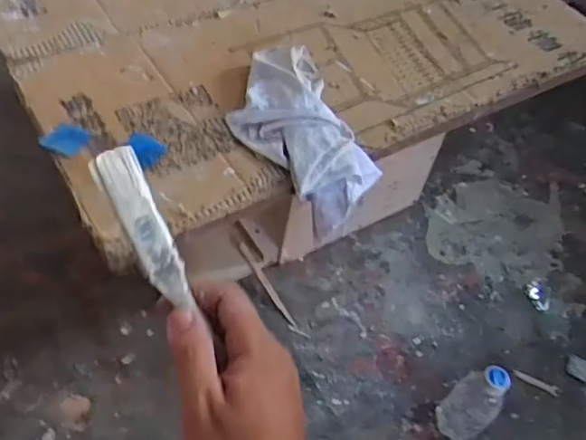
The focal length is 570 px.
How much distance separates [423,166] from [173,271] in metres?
0.715

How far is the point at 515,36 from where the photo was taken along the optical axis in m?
0.732

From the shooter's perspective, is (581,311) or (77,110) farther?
(581,311)

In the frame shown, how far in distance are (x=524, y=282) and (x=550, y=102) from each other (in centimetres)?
47.4

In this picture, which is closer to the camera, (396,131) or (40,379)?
(396,131)

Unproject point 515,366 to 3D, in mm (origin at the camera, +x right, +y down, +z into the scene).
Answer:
(346, 228, 897)

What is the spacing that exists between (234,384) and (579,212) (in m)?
1.017

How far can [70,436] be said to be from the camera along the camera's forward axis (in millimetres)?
764

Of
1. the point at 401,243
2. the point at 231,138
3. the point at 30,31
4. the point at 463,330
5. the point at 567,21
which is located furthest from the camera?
the point at 401,243

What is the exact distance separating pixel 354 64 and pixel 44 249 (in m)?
0.581

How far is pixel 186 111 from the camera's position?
0.582m

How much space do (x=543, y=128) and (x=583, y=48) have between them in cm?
55.7

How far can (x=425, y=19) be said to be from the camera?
0.737 meters

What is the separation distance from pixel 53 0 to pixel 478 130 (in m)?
0.876

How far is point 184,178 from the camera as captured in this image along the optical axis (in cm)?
52.8

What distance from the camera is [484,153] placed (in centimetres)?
120.6

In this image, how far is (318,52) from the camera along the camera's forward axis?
2.205ft

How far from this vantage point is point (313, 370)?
865 mm

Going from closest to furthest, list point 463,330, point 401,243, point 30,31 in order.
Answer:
point 30,31, point 463,330, point 401,243

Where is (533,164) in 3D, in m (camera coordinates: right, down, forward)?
(0.527, -0.122, 1.261)

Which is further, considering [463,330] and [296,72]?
[463,330]

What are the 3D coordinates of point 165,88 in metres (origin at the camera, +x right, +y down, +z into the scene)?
(-0.132, -0.137, 0.599)

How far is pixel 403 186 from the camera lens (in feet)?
3.256
